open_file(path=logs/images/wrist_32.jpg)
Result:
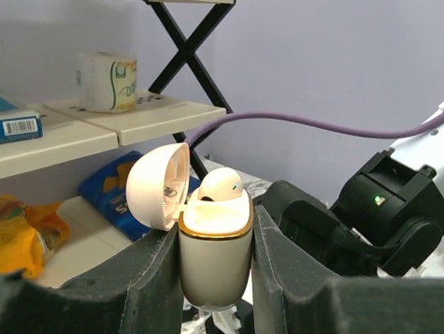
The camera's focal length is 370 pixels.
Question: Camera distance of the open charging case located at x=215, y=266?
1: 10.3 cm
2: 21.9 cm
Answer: 1

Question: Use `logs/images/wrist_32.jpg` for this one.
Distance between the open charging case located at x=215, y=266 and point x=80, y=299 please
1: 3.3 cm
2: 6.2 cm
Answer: 2

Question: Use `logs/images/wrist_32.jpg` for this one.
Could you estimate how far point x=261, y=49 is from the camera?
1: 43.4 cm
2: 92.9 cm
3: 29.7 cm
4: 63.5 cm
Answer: 2

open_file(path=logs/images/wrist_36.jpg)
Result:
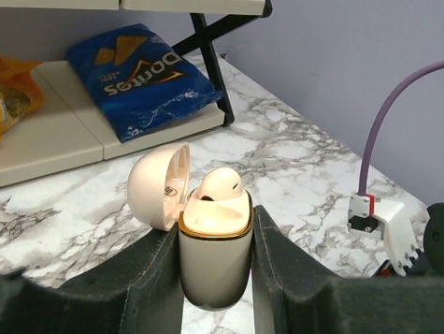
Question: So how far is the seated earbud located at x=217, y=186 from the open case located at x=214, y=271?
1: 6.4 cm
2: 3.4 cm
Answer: 2

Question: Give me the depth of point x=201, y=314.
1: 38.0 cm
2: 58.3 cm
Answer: 1

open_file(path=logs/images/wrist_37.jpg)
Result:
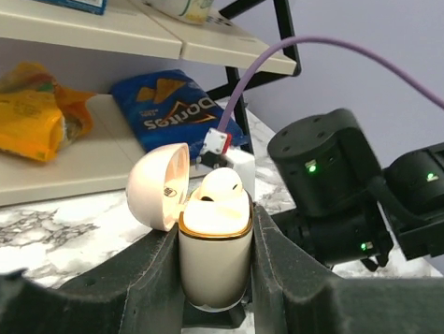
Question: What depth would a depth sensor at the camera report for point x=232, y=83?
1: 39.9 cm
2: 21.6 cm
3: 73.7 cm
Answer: 3

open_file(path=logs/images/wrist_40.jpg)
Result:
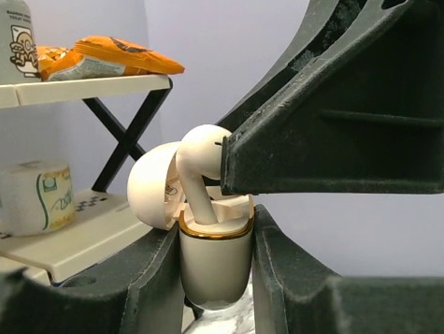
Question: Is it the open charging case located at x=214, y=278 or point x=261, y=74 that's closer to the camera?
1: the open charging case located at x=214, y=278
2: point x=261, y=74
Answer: 1

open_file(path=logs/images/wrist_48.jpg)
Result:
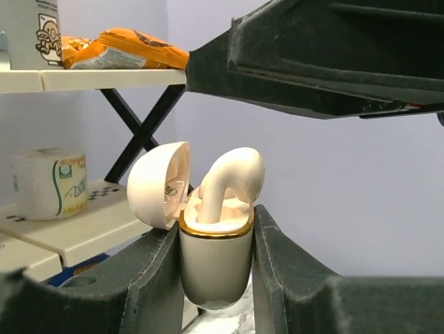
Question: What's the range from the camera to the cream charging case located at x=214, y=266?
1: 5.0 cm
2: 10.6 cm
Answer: 2

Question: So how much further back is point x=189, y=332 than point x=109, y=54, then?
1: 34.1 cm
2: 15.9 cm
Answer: 2

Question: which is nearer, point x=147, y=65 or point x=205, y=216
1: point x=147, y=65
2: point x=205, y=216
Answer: 2

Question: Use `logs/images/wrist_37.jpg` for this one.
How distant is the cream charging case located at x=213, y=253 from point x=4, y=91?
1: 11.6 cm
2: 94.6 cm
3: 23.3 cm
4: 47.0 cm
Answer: 4

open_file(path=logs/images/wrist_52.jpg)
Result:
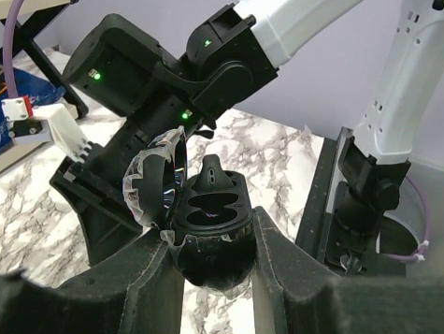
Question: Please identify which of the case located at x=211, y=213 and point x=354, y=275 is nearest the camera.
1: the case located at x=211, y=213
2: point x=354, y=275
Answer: 1

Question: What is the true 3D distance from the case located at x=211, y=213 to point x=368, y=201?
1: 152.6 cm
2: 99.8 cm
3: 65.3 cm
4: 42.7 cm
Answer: 4

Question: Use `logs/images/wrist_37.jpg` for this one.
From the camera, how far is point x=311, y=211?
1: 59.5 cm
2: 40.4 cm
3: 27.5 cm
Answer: 3

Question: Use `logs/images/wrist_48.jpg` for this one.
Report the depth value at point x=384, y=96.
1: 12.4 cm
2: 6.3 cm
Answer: 1

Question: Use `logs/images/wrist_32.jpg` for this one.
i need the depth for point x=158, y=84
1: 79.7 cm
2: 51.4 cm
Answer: 1

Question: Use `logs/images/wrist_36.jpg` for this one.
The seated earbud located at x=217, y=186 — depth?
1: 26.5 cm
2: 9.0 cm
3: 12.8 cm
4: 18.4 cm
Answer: 3

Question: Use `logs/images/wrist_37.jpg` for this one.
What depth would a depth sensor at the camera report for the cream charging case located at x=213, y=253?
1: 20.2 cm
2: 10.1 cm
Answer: 2

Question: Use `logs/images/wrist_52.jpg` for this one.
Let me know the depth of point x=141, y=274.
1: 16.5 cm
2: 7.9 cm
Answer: 2

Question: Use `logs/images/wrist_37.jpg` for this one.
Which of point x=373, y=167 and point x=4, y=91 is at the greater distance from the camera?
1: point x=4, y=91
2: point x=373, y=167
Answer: 1

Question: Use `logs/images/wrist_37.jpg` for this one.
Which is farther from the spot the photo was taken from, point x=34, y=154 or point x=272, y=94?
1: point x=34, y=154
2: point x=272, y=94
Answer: 2

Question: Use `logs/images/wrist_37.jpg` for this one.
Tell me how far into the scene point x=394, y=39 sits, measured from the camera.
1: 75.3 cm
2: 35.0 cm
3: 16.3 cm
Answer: 1

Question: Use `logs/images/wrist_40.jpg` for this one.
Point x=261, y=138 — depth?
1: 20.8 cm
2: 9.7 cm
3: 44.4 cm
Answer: 2

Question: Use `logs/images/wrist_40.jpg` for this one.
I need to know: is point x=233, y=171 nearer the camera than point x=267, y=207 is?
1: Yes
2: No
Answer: 1

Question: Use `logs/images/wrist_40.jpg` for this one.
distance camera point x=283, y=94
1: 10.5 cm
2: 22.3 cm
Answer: 1

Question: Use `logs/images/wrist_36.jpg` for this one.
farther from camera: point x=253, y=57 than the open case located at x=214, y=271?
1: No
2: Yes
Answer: 2

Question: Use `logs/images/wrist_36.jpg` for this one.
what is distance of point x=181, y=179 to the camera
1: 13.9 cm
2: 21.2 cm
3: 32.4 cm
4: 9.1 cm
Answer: 1

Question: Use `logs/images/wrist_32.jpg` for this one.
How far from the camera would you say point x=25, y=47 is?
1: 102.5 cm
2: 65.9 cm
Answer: 2

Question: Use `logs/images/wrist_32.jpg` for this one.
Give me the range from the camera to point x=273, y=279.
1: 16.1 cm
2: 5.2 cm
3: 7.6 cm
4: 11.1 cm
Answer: 3

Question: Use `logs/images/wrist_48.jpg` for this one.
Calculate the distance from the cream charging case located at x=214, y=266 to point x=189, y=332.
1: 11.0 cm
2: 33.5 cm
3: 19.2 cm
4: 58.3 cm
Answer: 4

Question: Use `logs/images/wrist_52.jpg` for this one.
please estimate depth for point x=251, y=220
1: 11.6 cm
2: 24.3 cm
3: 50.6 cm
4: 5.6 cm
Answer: 1

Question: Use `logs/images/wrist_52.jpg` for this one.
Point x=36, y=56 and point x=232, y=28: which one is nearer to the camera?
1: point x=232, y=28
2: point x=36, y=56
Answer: 1

